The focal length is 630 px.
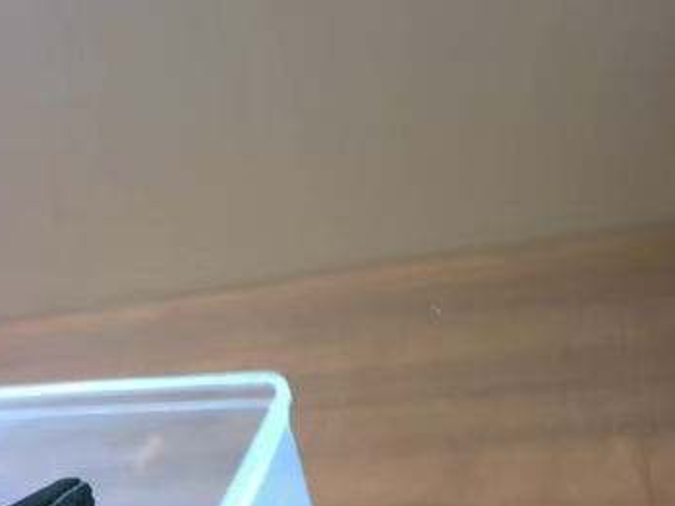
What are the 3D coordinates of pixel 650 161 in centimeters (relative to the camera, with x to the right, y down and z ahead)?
(28.8, -8.5, 55.2)

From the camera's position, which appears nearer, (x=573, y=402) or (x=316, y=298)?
(x=573, y=402)

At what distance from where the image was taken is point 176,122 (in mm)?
626

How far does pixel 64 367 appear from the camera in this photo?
2.010ft

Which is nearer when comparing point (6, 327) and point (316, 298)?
point (316, 298)

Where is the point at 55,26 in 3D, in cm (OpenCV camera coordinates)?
(-25.2, -20.4, 60.5)

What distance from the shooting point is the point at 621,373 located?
0.400 metres

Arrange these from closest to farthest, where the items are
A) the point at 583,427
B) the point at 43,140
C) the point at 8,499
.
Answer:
the point at 583,427
the point at 8,499
the point at 43,140

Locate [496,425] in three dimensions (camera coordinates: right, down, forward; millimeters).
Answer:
(101, 111, 388)

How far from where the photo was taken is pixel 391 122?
0.585m

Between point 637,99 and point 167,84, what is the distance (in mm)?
426

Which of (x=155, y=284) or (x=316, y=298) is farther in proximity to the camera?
(x=155, y=284)

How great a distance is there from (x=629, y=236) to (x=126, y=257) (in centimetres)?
52.4

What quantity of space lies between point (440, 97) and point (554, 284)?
19.6 centimetres

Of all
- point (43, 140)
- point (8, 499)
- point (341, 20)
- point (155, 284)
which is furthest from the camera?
point (155, 284)

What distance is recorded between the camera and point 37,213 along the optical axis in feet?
2.316

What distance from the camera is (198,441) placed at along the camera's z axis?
1.173 ft

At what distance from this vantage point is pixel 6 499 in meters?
0.435

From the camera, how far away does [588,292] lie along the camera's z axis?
50.0cm

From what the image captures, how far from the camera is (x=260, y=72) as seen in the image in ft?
1.925

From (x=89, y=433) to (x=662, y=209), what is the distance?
1.685 feet

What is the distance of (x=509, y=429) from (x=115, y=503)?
25.7 centimetres
